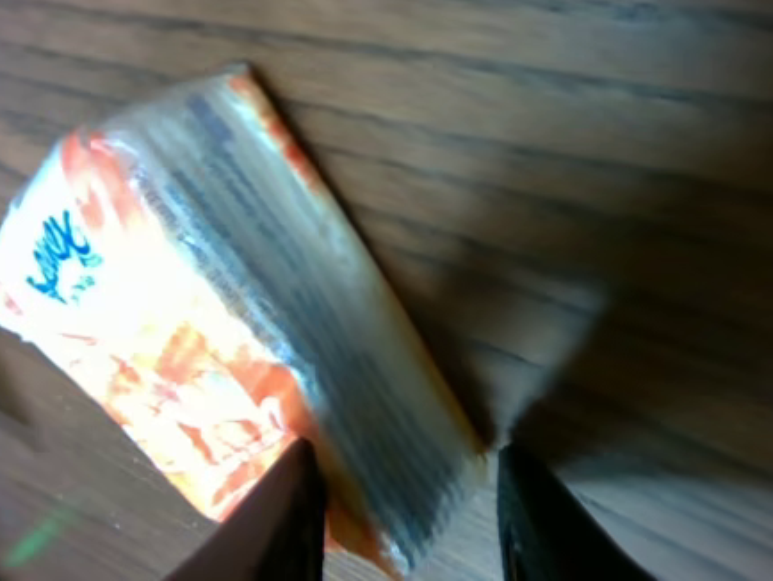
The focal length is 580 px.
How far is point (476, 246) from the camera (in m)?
0.08
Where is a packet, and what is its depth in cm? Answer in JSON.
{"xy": [180, 271], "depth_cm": 7.0}
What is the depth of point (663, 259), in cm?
6.9
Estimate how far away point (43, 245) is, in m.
0.08
